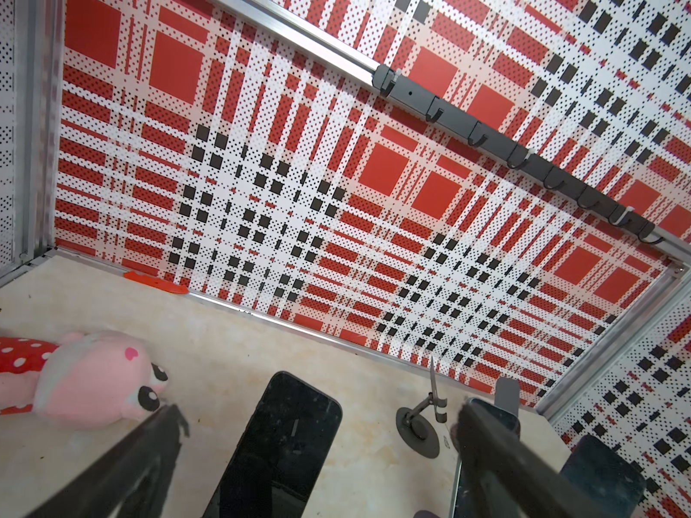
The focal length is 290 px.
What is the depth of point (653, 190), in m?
0.554
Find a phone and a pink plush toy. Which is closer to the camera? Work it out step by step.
Phone: at (267, 481), depth ≈ 23.9 cm
Pink plush toy: at (86, 382), depth ≈ 27.8 cm
Comparison: 23.9 < 27.8
Answer: phone
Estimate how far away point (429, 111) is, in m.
0.442
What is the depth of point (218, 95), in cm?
46.0
